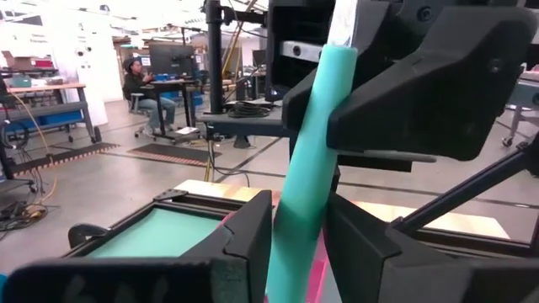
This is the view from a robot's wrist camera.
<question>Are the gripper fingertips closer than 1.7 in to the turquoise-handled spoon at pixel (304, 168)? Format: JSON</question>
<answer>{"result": true}</answer>
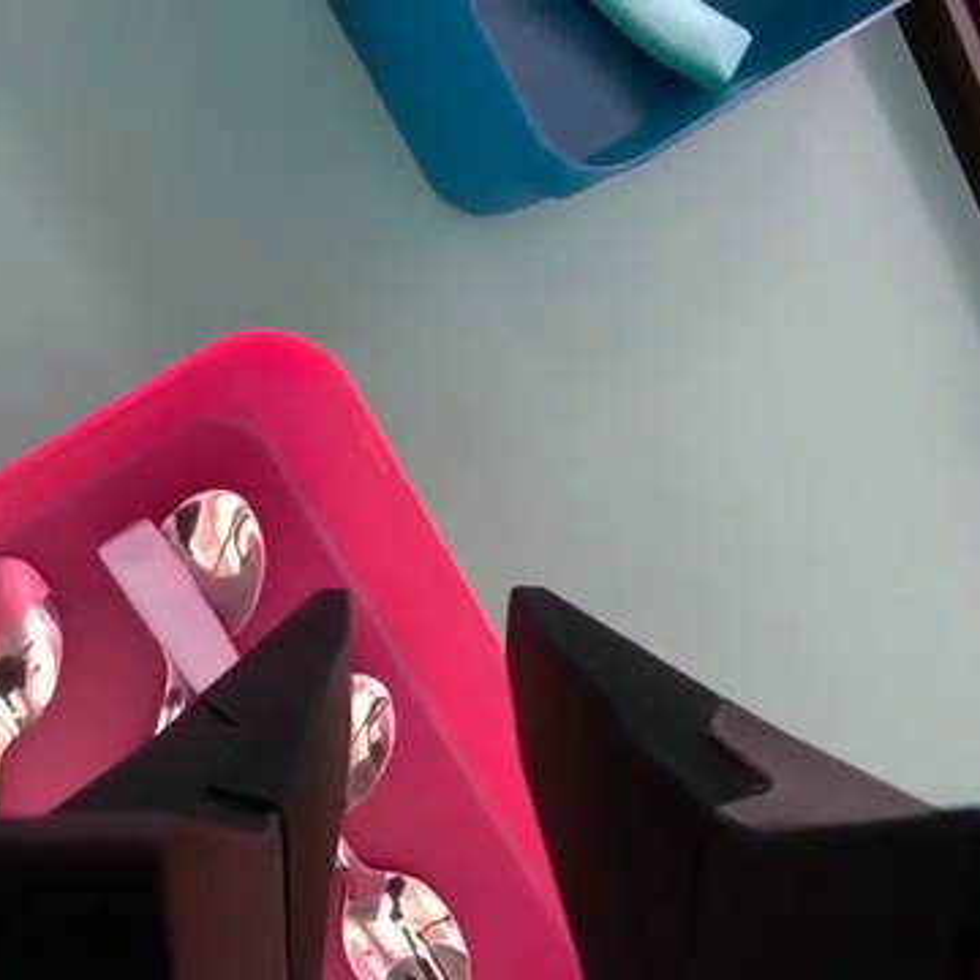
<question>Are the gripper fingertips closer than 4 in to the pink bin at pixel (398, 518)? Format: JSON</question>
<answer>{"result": true}</answer>
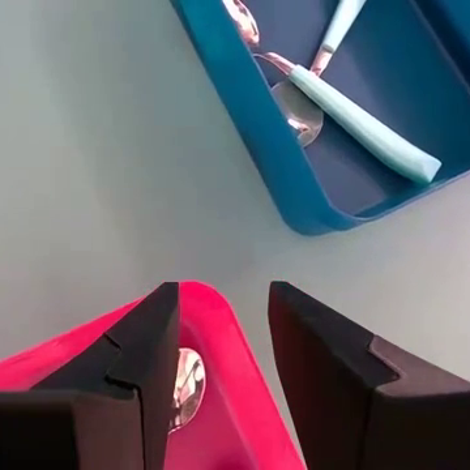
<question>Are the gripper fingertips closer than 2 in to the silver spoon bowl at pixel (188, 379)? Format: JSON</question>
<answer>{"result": false}</answer>
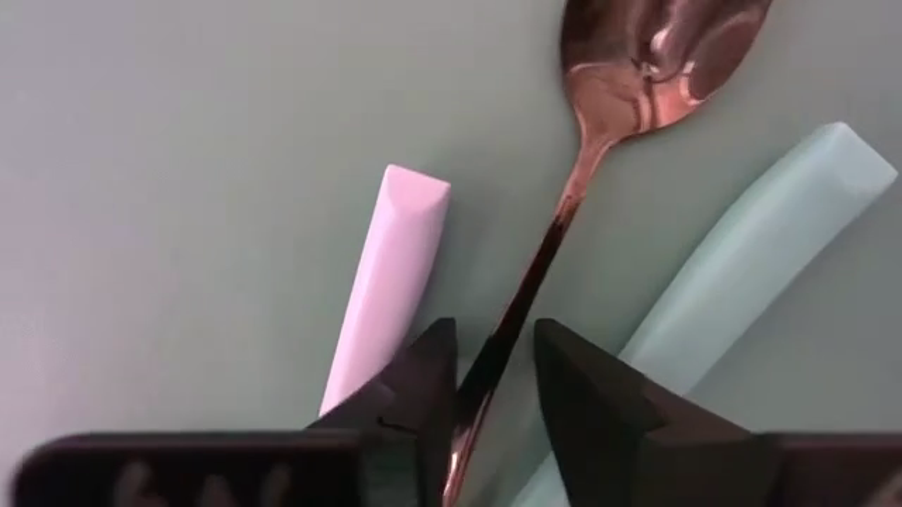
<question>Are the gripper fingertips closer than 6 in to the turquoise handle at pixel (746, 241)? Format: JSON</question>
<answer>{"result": true}</answer>
